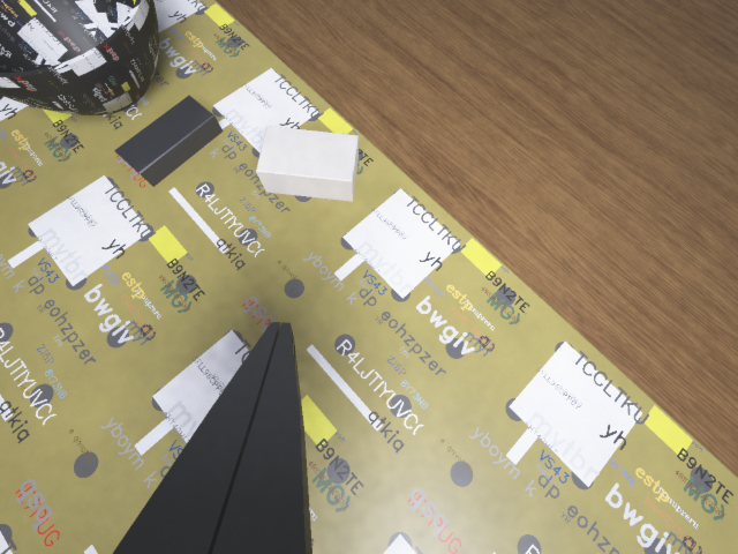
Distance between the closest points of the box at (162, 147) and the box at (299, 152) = 2.0 inches
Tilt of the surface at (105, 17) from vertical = 37°
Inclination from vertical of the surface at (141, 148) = 90°
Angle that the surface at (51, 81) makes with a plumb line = 6°
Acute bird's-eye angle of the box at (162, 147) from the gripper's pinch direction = 50°
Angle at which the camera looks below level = 73°
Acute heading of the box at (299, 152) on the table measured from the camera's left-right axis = 6°
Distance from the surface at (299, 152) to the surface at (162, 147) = 4.3 inches
